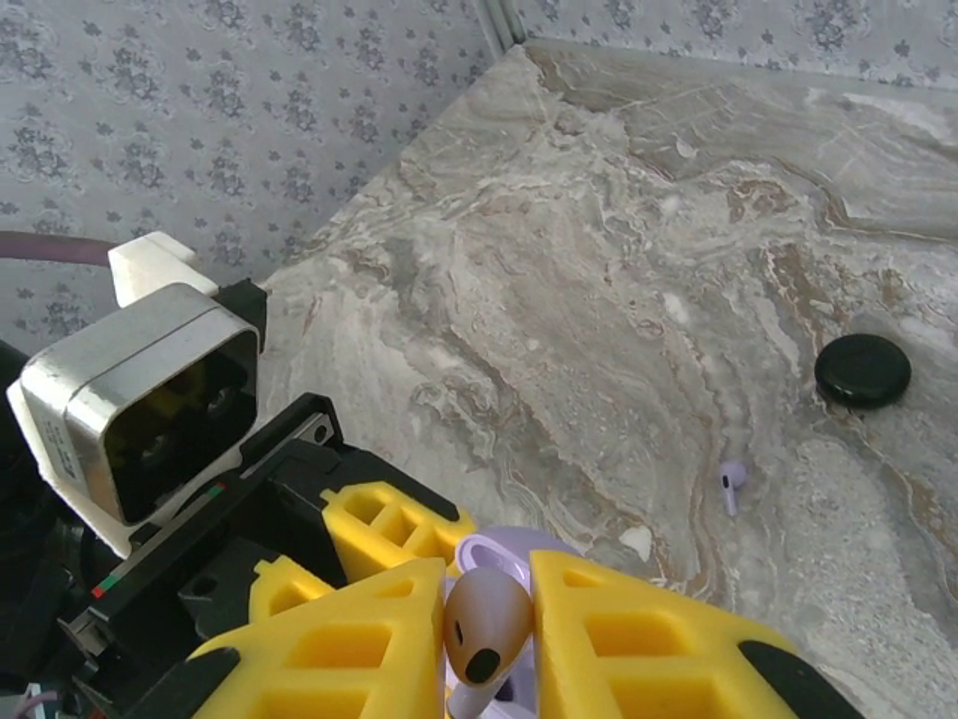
Say the black disc is blown leftward. Does it drift toward the middle or the edge of the image?
the middle

To approach the black disc from its side facing toward the gripper, should you come in from the right or left, in the camera's view?
left

Stretching a string straight from the camera to each, which of the lavender earbud at 482,626 or the black disc needs more string?
the black disc

